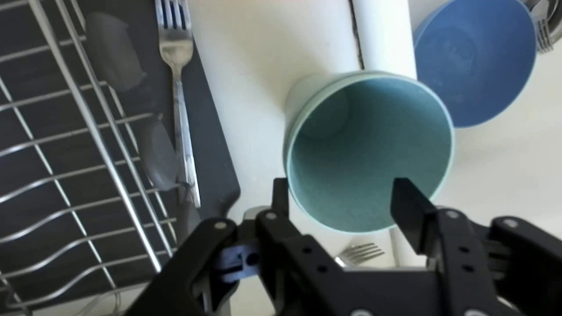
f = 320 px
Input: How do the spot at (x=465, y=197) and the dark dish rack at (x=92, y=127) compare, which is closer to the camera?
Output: That's the dark dish rack at (x=92, y=127).
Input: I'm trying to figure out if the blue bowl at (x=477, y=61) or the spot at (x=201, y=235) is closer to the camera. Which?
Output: Pretty sure it's the spot at (x=201, y=235).
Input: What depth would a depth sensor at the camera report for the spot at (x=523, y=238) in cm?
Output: Estimated at 10.8 cm.
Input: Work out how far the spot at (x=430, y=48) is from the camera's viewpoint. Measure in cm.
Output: The camera is 46.3 cm from the spot at (x=430, y=48).
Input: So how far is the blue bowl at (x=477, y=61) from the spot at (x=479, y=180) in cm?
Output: Around 17.9 cm.
